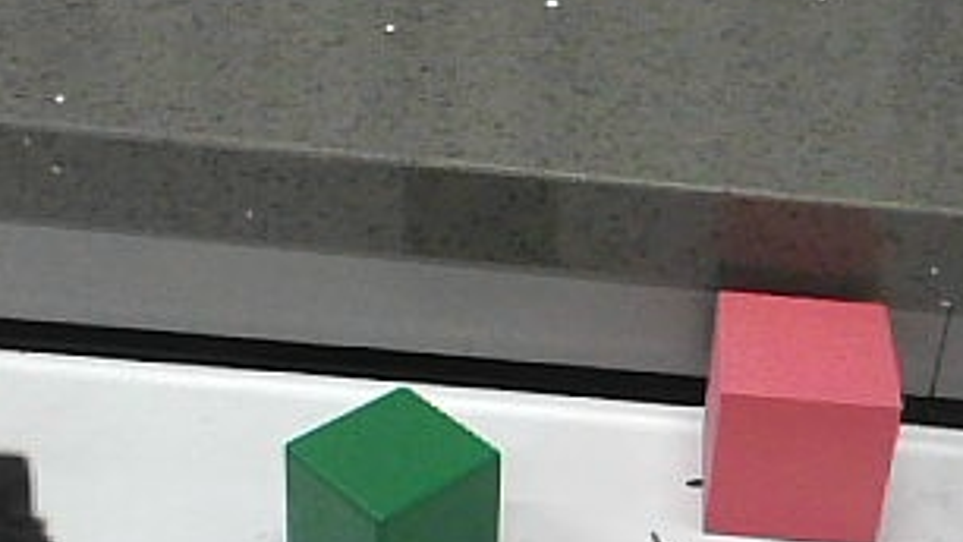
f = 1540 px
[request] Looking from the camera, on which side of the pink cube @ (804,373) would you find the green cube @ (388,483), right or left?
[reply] left
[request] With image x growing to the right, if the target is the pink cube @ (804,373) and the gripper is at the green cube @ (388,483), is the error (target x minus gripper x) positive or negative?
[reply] positive
